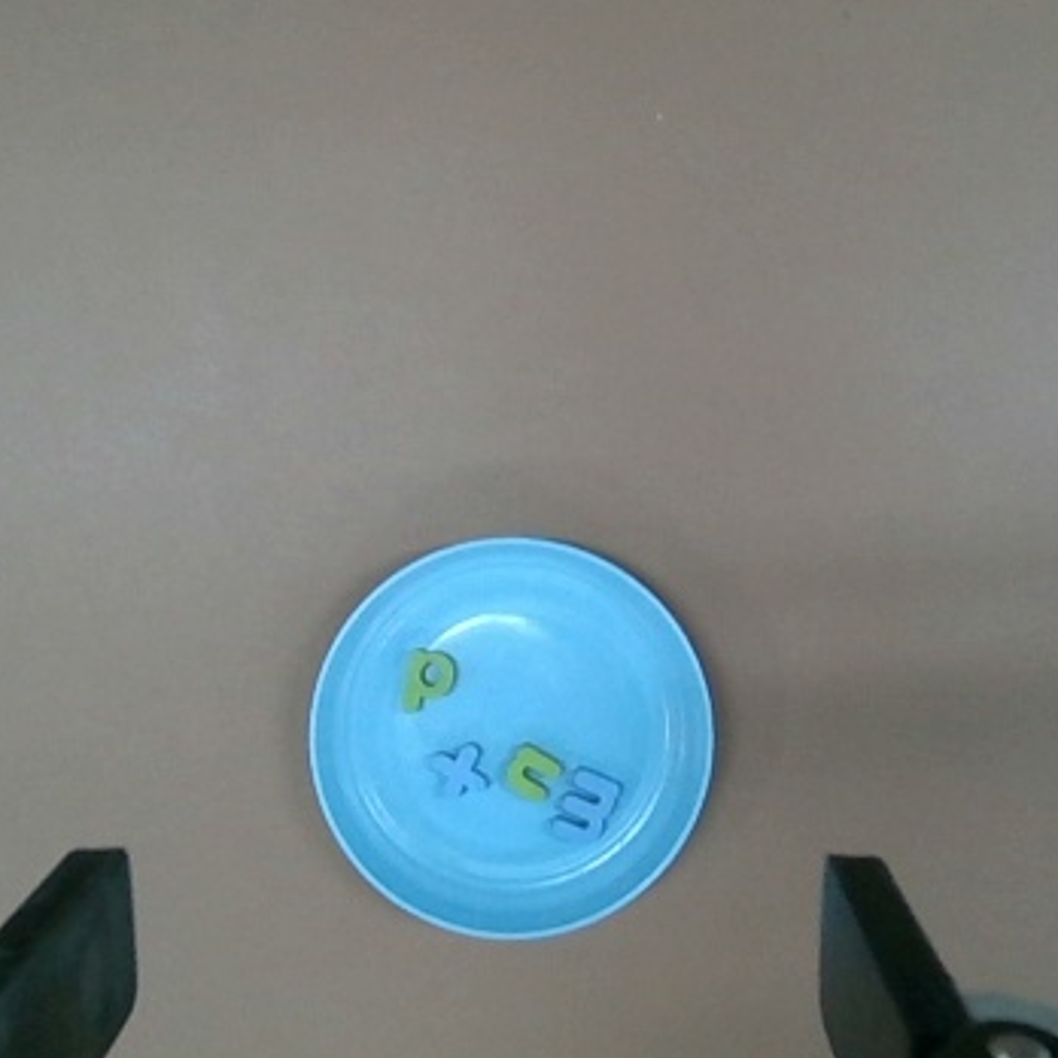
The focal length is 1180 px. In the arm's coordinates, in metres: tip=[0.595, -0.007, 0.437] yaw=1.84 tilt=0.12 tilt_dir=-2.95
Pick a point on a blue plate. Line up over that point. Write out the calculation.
Blue plate: at (512, 709)
Spot straight below the gripper: (525, 631)
Offset right in the picture ≈ -0.008 m
Offset up in the picture ≈ -0.040 m
Picture right, in the arm's axes = (cos(yaw), sin(yaw)) = (cos(1.84), sin(1.84)) = (-0.266, 0.964)
Picture up, in the arm's axes = (-sin(yaw), cos(yaw)) = (-0.964, -0.266)
Move = offset right × picture right + offset up × picture up = -0.008 × (-0.266, 0.964) + (-0.040) × (-0.964, -0.266) = (0.041, 0.003) m
Target = tip + move = (0.595, -0.007) + (0.041, 0.003) = (0.636, -0.004) m
Length of the move = √(0.041² + 0.003²) = 0.041 m
Lined up before moving (within 0.02 m)? 0.041 ≥ 0.02, so no
